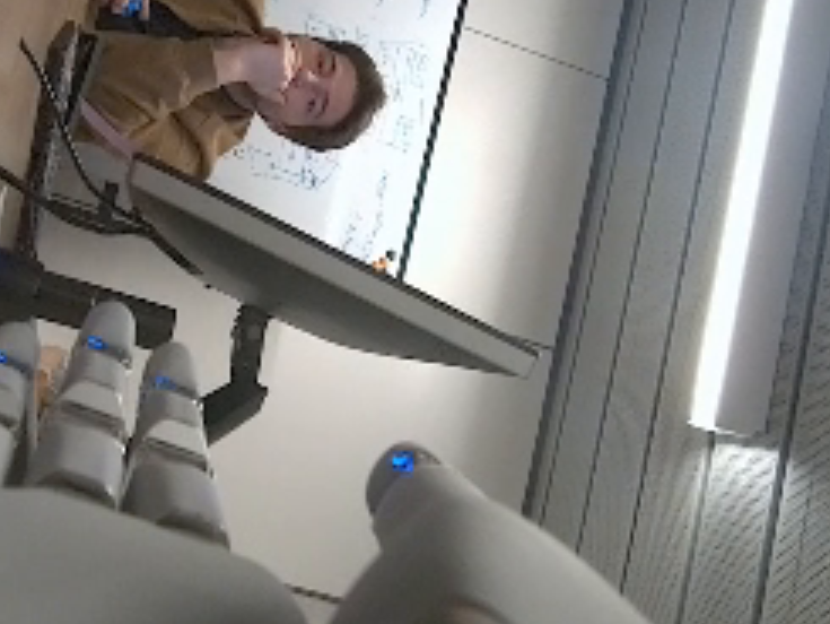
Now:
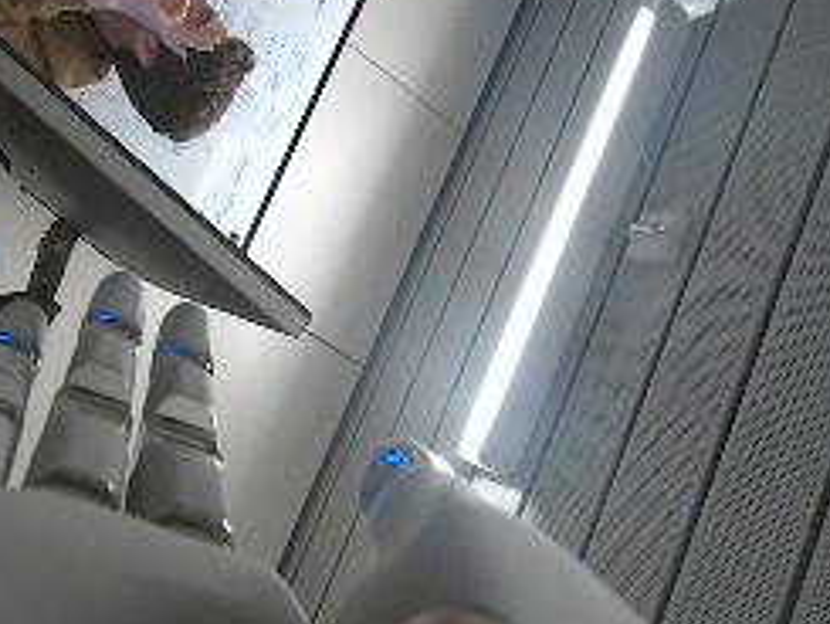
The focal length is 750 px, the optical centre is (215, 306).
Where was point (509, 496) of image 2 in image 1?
[762, 460]
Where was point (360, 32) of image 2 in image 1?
[474, 12]
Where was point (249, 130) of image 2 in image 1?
[382, 146]
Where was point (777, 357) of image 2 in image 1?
out of view
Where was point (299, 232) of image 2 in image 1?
[455, 232]
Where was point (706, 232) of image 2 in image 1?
out of view
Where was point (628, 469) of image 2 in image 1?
out of view
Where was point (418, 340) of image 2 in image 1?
[609, 310]
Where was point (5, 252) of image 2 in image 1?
hidden
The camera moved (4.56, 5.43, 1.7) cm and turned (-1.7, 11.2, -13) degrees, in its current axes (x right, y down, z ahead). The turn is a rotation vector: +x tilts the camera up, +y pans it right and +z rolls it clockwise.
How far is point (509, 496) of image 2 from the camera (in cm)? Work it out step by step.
Match in image 1: (762, 460)
Lens distortion: small, but non-square pixels can throw off triangulation
Depth ≈ 178.3 cm
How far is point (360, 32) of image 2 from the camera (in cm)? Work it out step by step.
Match in image 1: (474, 12)
Lens distortion: small, but non-square pixels can throw off triangulation
Depth ≈ 249.9 cm
